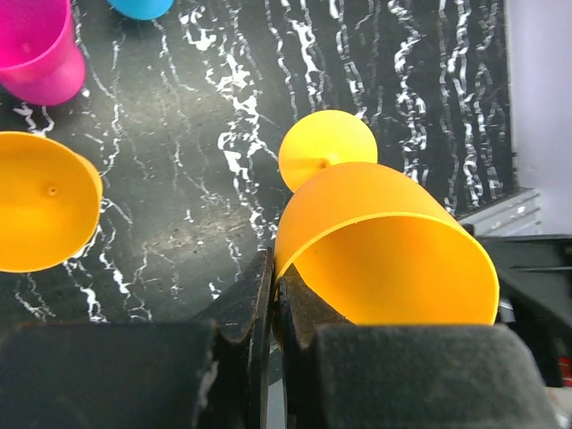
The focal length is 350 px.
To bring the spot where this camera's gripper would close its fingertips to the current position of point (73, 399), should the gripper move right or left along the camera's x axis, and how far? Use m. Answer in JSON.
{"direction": "left", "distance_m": 0.016}

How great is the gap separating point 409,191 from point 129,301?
36.3 centimetres

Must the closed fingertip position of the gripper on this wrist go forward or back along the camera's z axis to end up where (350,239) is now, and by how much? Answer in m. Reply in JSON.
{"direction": "forward", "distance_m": 0.044}

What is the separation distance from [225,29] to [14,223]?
29.1 cm

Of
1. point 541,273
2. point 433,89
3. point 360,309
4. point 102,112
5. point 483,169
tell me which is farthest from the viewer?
point 483,169

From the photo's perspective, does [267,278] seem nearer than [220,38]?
Yes

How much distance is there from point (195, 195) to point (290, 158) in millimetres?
181

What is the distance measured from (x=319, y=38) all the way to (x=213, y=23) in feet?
0.45

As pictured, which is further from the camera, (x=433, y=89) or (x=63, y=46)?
(x=433, y=89)

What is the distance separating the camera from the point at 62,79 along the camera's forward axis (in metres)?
0.30

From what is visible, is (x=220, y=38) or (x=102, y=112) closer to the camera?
(x=102, y=112)

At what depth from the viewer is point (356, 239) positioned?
0.19 meters

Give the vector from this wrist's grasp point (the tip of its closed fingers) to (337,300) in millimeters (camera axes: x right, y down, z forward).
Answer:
(30, 22, 24)

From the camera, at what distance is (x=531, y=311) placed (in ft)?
0.78

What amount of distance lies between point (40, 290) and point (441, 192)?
56.9 centimetres

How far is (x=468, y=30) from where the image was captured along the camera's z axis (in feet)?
1.81

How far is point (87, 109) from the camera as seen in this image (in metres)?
0.35

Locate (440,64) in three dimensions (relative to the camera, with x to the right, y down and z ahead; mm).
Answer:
(248, -235, 537)

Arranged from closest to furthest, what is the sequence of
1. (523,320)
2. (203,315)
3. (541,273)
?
(203,315) → (541,273) → (523,320)

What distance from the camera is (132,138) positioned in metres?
0.37

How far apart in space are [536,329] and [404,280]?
17.3cm

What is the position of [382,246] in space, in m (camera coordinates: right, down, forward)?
(0.052, 0.015, 0.180)

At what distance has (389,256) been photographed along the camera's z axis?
0.573 ft

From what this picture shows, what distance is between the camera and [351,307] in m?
0.17

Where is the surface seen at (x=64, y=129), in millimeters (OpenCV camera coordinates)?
(-213, -87, 344)

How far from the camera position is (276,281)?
114 millimetres

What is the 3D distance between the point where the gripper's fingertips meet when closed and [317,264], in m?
0.04
